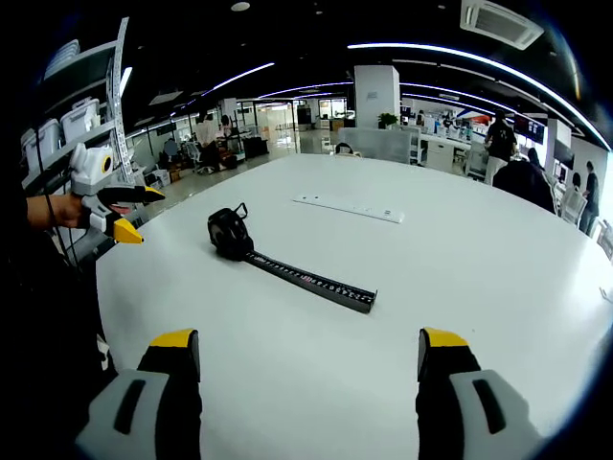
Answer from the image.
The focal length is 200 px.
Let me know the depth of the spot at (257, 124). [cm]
Maybe 516.2 cm.

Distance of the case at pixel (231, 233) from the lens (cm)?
33.0 cm or so.

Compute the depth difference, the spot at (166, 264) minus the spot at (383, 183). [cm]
Roughly -28.3 cm.

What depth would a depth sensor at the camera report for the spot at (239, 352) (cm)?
The camera is 20.5 cm from the spot at (239, 352).

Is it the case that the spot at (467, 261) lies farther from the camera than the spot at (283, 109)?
No

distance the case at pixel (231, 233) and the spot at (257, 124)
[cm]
Estimated: 602.1 cm.

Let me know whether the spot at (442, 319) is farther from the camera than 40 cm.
No

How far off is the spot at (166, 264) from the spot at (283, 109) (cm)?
About 620.9 cm.

